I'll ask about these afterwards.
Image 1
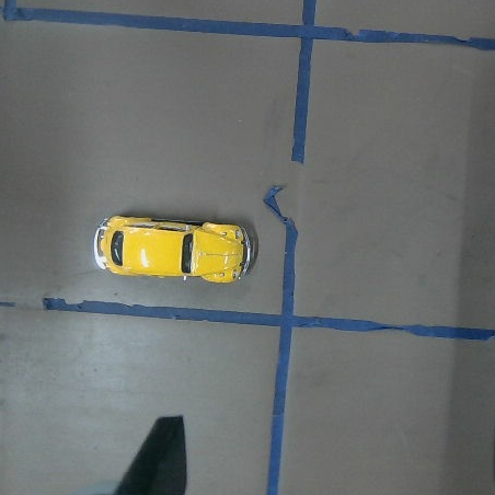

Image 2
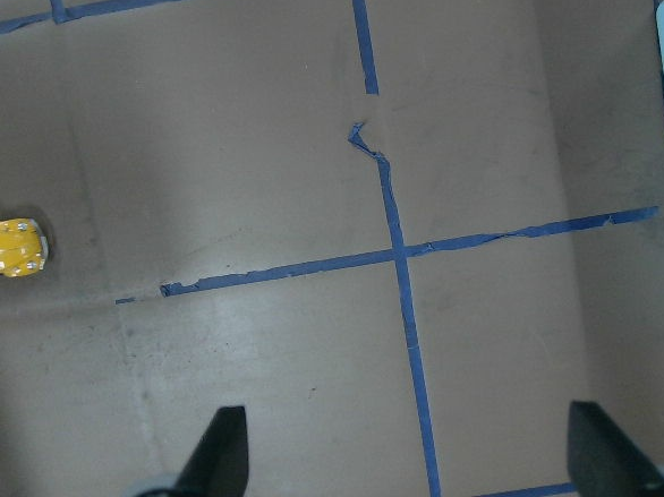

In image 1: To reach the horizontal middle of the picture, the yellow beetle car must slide right.
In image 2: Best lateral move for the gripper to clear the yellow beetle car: right.
